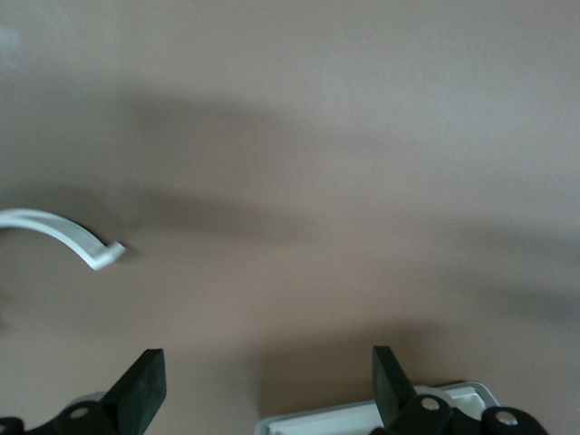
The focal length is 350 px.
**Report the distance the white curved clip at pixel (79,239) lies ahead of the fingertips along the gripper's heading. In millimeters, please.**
The gripper's remaining advance to be level with the white curved clip at pixel (79,239) is 166 millimeters.

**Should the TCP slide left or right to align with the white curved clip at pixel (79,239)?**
The white curved clip at pixel (79,239) is positioned to the gripper's left.

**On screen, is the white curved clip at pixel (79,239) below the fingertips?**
No.

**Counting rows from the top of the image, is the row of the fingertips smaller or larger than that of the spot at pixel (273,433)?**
The row number is smaller for the fingertips.

